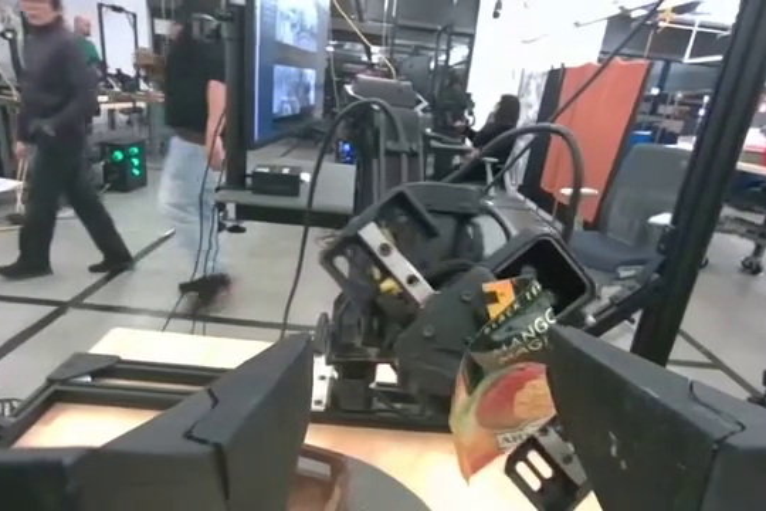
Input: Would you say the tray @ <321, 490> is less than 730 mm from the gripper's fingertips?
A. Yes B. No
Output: A. Yes
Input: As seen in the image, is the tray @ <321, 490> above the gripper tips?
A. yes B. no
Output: B. no
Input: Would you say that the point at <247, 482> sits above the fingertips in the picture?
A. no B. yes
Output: A. no
